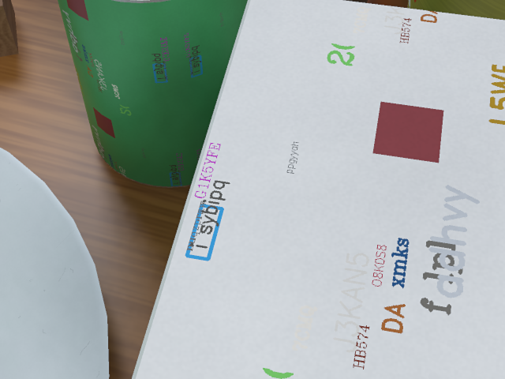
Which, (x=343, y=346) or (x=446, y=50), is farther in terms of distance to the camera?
(x=446, y=50)

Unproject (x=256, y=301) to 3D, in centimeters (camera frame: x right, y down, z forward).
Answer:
(0.1, 1.8, 14.0)

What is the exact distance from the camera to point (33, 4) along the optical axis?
1.426ft

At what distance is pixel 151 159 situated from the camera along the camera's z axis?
0.344 meters

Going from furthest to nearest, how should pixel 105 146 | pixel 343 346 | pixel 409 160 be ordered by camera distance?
pixel 105 146 > pixel 409 160 > pixel 343 346

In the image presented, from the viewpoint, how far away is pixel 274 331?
137mm

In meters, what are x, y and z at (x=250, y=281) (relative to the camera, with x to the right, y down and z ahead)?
(0.000, 0.015, 0.143)

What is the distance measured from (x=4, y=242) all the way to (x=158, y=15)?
0.375ft

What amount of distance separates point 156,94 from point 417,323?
194 millimetres

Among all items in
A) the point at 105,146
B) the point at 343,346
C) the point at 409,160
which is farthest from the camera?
the point at 105,146

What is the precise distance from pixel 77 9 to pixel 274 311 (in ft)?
0.603

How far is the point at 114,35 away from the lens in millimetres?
292

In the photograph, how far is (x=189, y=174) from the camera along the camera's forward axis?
35.3 cm

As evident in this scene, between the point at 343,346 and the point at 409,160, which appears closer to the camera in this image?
the point at 343,346

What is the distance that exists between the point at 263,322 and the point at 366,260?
0.069 ft

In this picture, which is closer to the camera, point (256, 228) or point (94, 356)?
point (256, 228)

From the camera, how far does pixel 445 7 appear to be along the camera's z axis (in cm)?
24.6

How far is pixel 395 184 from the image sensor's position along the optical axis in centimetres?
15.4

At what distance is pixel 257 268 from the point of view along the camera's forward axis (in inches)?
5.68

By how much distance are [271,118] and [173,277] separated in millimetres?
39

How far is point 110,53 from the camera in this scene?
11.80 inches

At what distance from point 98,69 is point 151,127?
3.1cm

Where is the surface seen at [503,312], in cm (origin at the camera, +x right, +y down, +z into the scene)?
(4.1, 2.0, 13.9)
